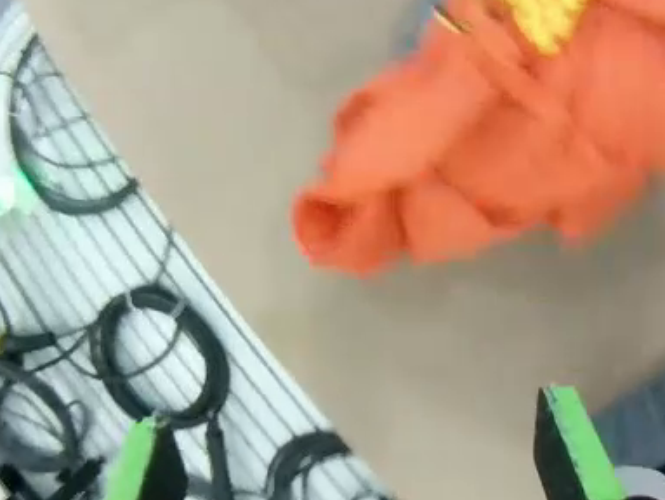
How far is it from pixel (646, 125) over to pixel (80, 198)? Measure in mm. It's about 618 millimeters.
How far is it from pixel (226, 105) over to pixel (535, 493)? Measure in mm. It's about 403 millimeters.
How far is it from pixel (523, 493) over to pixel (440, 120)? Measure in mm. It's about 316 millimeters.
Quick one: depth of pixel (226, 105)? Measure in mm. It's roughly 490 millimeters from the lens.
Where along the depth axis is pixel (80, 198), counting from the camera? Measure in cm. Depth: 72.0 centimeters.
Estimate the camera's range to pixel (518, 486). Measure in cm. 47.9 centimeters from the camera.
